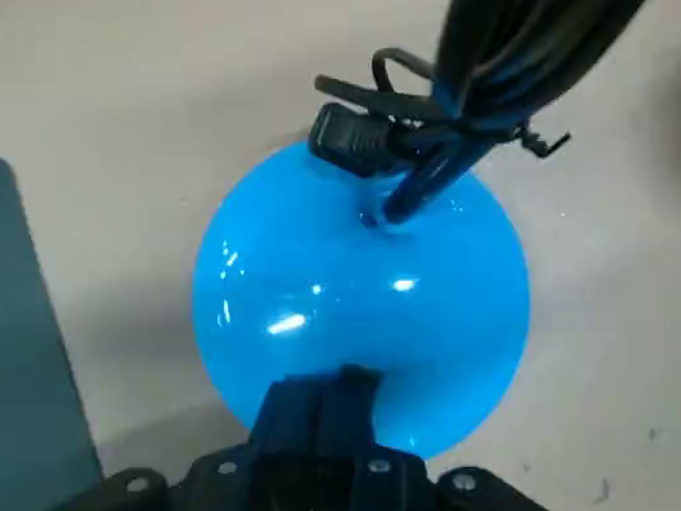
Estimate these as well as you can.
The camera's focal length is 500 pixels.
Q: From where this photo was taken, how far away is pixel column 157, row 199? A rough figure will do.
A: It's 21 centimetres away.
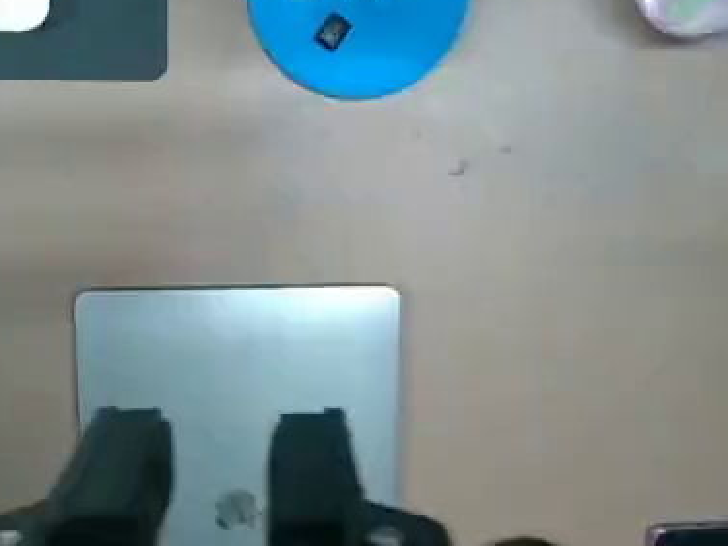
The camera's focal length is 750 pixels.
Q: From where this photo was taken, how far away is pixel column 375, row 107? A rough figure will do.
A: It's 48 centimetres away.
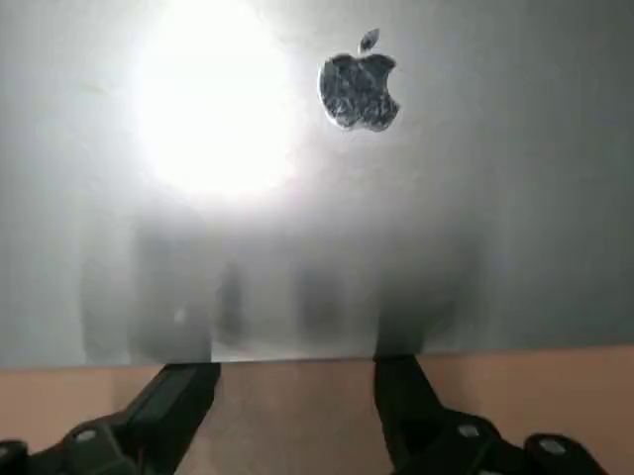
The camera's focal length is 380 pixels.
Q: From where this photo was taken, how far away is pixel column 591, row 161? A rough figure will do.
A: It's 13 centimetres away.
